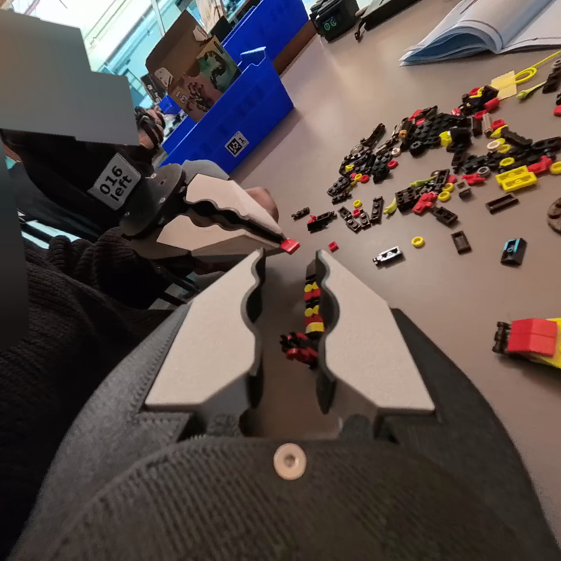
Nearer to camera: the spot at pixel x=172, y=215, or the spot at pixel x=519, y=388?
the spot at pixel x=519, y=388
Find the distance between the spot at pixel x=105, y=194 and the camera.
8.6 inches
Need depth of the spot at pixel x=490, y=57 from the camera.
9.7 inches
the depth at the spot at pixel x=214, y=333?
3.3 inches
